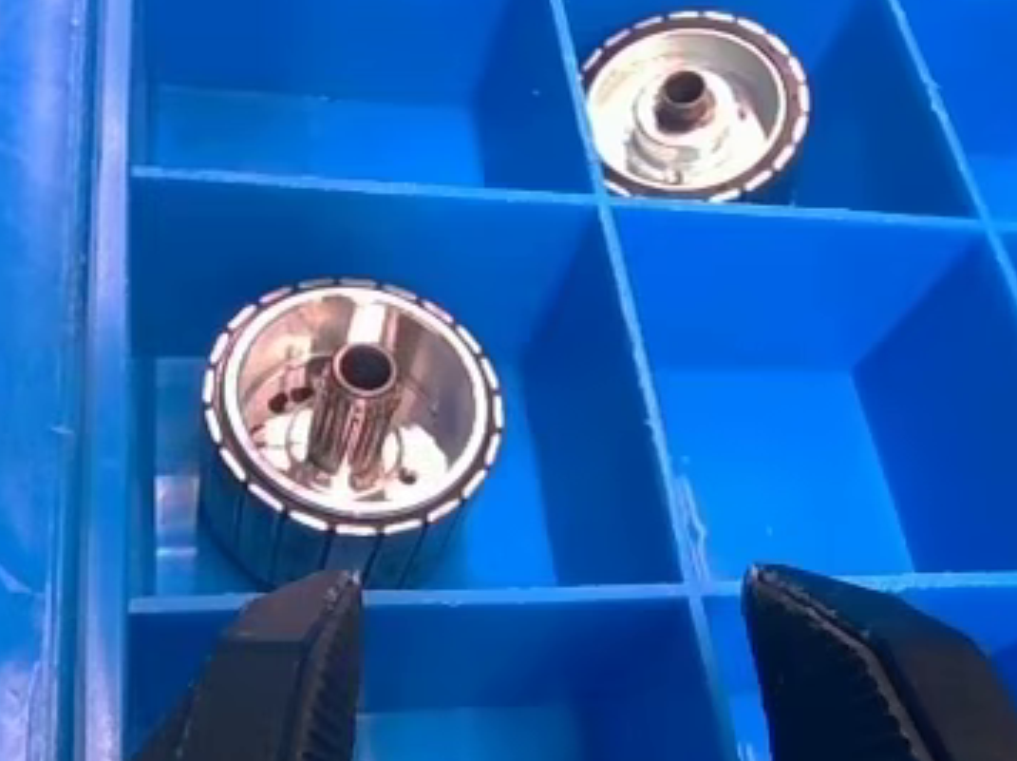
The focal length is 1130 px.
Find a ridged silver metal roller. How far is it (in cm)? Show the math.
Position in the image: (354, 406)
Edges: (203, 433), (502, 433)
Span in pixels = 502 − 203 = 299 px
Physical span ≈ 3.5 cm
Distance from the camera = focal length × physical span ÷ span in pixels = 1130 × 3.5 ÷ 299 = 13.2 cm
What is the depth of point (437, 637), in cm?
12.2
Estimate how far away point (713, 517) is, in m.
0.166
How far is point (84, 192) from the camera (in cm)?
11.4
